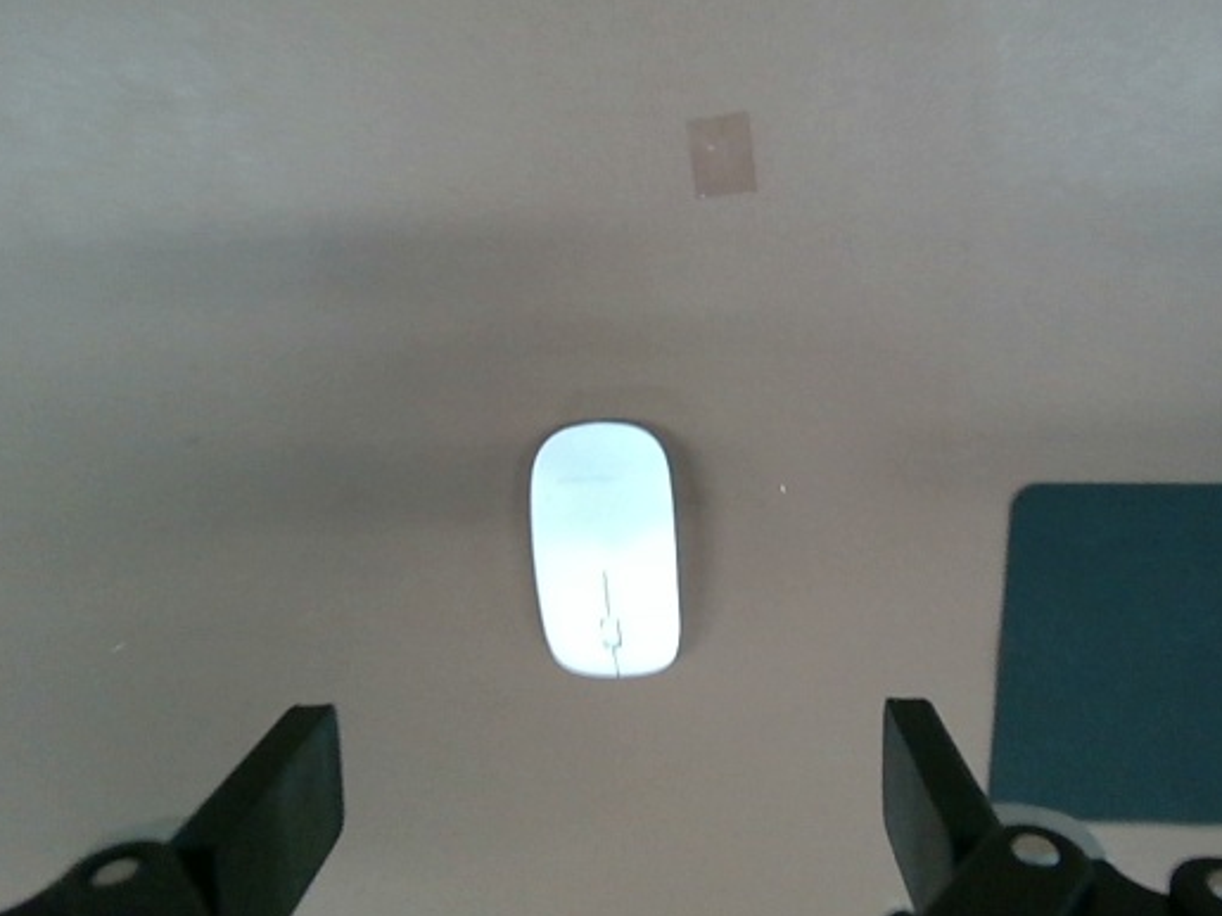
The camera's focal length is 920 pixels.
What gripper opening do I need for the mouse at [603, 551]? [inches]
about 2.3 inches
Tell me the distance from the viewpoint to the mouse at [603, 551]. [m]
about 0.375 metres
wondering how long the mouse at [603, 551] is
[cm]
about 11.0 centimetres
